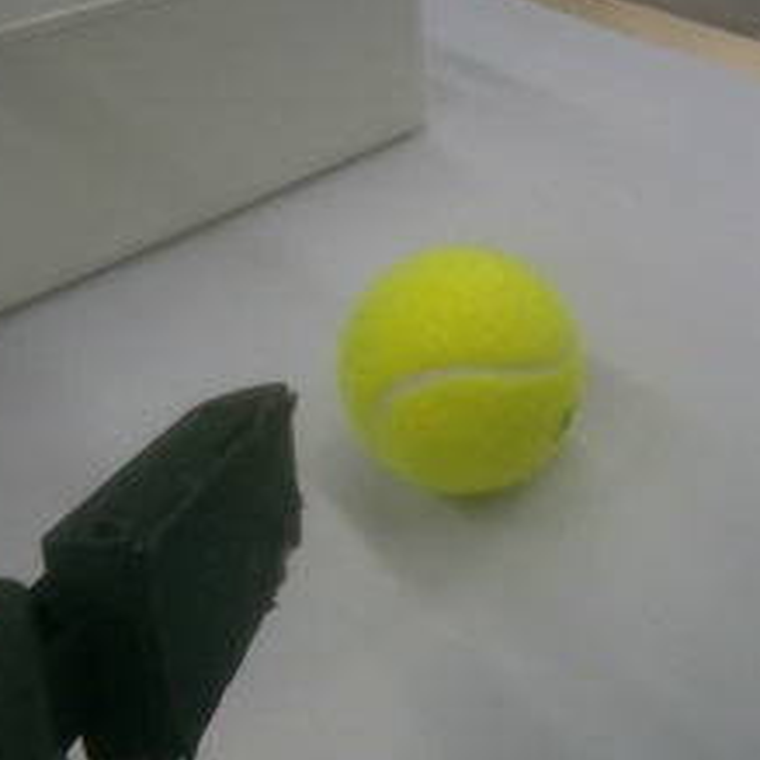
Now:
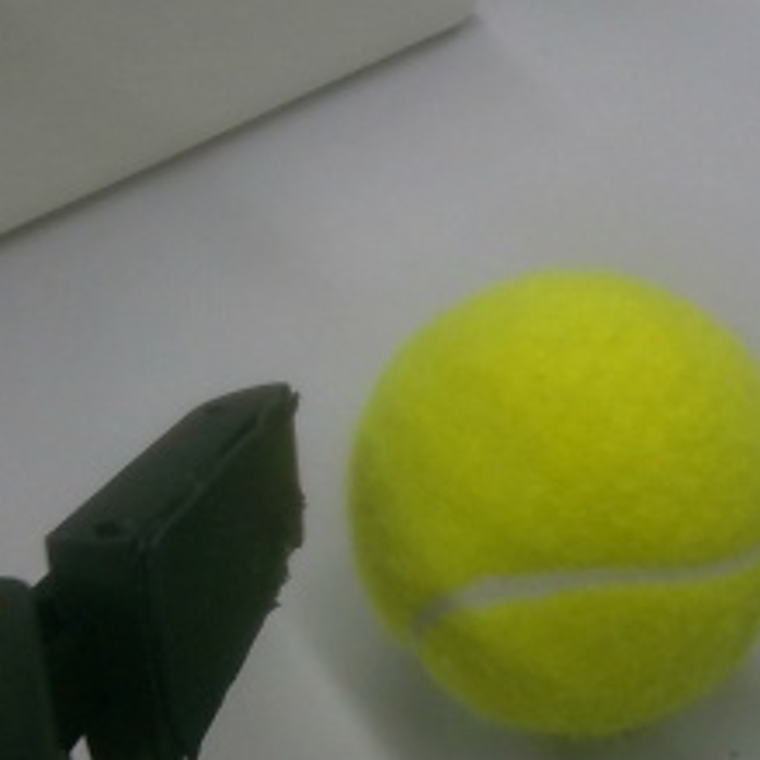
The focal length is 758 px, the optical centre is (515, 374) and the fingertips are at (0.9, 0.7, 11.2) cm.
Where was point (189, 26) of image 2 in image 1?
[227, 126]
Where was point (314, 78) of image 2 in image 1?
[309, 165]
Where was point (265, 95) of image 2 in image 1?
[276, 177]
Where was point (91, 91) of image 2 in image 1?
[160, 168]
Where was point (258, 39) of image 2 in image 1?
[273, 138]
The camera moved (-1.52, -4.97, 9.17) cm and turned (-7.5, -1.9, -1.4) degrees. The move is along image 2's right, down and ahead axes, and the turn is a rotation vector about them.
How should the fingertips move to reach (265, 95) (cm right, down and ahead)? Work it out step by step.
Same point in image 1: (276, 177)
Lens distortion: small
Without the rotation = (276, 177) rotated by (7.5, 1.9, 1.4) degrees = (300, 63)
Disparity in x = 300 - 265 = 35 px
Pixels from centre = 300 - 515 = -215 px
Depth = (focal length * move right - pixels from centre * move ahead) / disparity = (758 * (-1.52) - (-215) * 9.17) / 35 = (-1152.16 - (-1971.55)) / 35 = 819.39 / 35 = 23.4 cm
Right of the camera = (x - centre x) * depth / focal length = (265 - 515) * 23.4 / 758 = -7.7 cm
Down from the camera = (y - centre y) * depth / focal length = (95 - 374) * 23.4 / 758 = -8.6 cm
From the fingertips = (right, down, depth) - fingertips = (-7.7, -8.6, 23.4) - (0.9, 0.7, 11.2) = (-8.6, -9.3, 12.2) cm
If I closed now, would that point be between the fingertips? no
